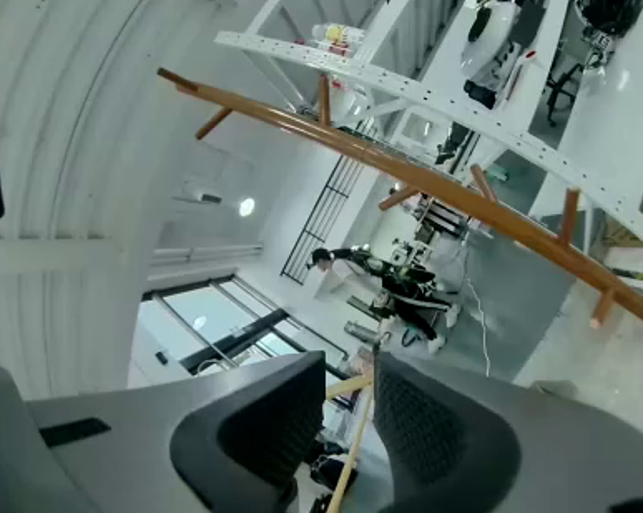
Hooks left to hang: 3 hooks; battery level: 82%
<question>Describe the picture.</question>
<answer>A gripper with black fingers is near a long brown wooden pole with pegs, with a person bending over in a white-walled workspace behind.</answer>
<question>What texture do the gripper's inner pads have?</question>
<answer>They have a bumpy, grid-like texture.</answer>
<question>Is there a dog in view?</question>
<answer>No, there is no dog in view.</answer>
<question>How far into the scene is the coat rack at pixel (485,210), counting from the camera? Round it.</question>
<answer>The depth is 0.3 m.</answer>
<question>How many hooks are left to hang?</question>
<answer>There are 3 hooks left to hang.</answer>
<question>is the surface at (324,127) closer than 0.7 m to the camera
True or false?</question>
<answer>True</answer>
